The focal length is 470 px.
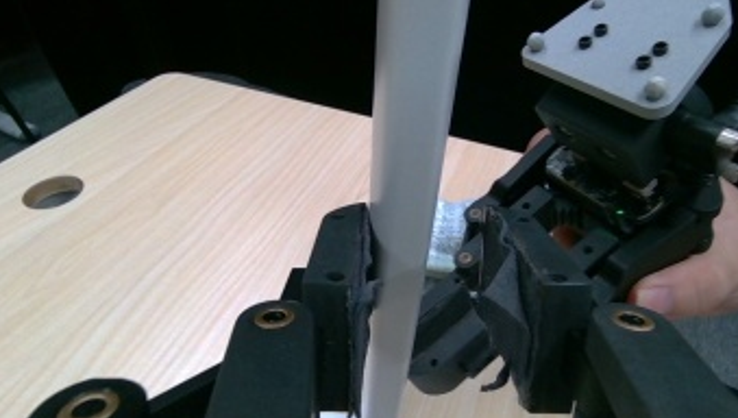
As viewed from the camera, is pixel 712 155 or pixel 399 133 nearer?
pixel 399 133

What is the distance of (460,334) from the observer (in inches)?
6.96

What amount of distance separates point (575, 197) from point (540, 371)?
12.1 centimetres

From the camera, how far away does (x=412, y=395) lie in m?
0.293

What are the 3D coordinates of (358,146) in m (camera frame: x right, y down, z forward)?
(-0.011, -0.066, 0.506)

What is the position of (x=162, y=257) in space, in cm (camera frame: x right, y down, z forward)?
(-16.3, 3.9, 37.9)

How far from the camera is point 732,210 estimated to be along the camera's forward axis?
0.191 metres

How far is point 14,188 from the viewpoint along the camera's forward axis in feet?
1.455

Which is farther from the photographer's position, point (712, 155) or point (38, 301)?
point (38, 301)

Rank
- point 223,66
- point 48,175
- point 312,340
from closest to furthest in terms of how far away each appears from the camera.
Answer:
point 312,340, point 48,175, point 223,66

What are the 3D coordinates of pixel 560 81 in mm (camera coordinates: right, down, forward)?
(61, -41, 149)

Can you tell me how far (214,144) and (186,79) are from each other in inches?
6.54

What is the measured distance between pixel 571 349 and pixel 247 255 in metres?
0.334

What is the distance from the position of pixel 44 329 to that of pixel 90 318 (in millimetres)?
28

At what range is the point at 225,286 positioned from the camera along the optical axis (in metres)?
0.358

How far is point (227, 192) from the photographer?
0.444 meters

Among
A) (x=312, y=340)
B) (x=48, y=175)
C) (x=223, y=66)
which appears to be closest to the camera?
(x=312, y=340)

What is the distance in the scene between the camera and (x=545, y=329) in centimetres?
7.4

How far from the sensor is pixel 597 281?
0.545 feet

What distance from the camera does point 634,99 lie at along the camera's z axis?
0.128 m

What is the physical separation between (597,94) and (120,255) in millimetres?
365

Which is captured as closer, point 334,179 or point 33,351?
point 33,351

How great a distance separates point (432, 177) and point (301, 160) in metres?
0.408
